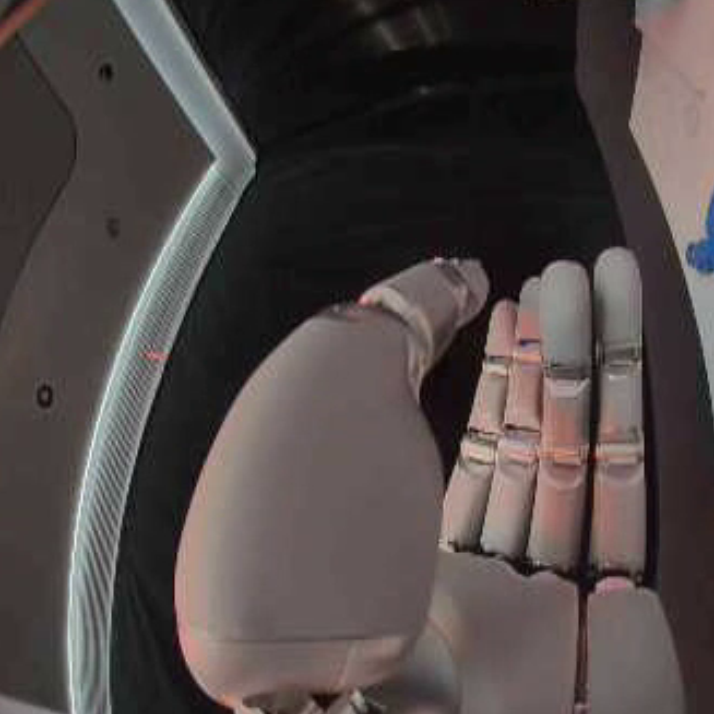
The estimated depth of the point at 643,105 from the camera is 18 centimeters.
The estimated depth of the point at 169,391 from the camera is 118 centimeters.
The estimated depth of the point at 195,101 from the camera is 138 centimeters.
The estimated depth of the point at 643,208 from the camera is 23 centimeters.
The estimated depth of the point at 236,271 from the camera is 122 centimeters.
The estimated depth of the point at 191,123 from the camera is 137 centimeters.
